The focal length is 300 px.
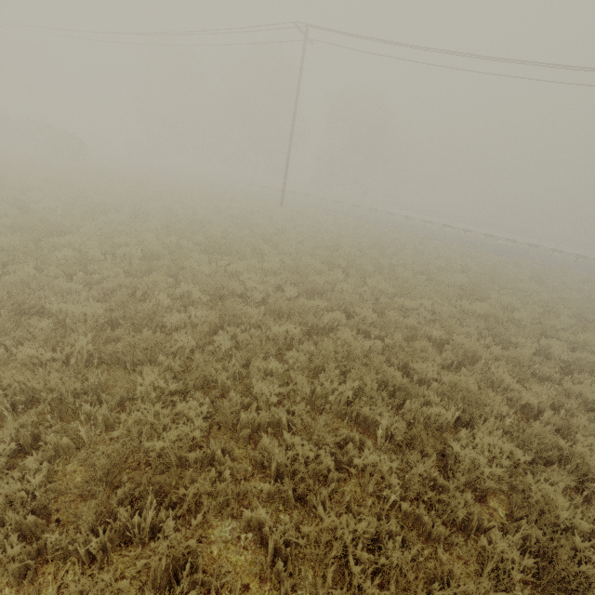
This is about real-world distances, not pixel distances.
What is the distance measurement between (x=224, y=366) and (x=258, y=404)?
110 centimetres

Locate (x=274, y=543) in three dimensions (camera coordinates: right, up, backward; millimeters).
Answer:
(-223, -2405, -2910)

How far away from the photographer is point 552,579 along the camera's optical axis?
3100 mm

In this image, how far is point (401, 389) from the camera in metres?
5.62

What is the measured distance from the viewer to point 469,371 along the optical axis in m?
6.74

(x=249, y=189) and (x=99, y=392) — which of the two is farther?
(x=249, y=189)

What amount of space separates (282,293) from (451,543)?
622 centimetres

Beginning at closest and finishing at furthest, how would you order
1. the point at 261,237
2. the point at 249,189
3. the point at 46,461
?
the point at 46,461 → the point at 261,237 → the point at 249,189

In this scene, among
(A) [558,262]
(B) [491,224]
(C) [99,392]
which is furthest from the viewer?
(B) [491,224]

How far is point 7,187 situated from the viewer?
45.9 feet

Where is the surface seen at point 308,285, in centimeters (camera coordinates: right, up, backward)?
(31, 33, -853)

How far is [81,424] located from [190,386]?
1.44 meters

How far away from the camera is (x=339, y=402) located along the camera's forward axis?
5.15m

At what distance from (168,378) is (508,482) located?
5.09 m

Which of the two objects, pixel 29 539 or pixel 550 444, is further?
pixel 550 444

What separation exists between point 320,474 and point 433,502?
4.58 feet

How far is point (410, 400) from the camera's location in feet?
16.6

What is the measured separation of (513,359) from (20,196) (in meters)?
18.6

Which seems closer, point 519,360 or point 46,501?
point 46,501

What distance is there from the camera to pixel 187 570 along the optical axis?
245 centimetres

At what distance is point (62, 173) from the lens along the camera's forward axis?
19.5 metres

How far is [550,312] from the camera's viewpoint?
445 inches
